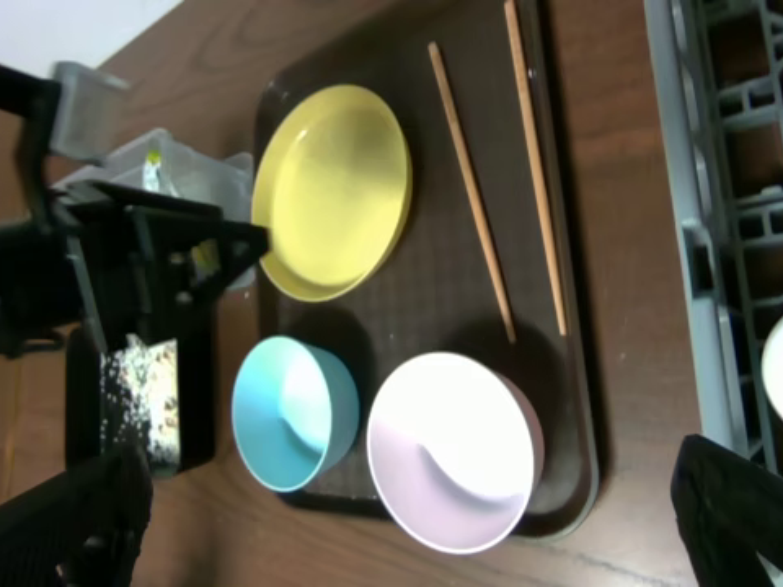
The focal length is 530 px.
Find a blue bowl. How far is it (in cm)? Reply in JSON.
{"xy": [296, 397], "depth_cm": 47.0}
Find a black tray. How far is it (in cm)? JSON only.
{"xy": [418, 310], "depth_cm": 40.0}
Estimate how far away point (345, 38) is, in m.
0.463
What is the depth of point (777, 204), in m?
0.258
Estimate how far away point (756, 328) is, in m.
0.262
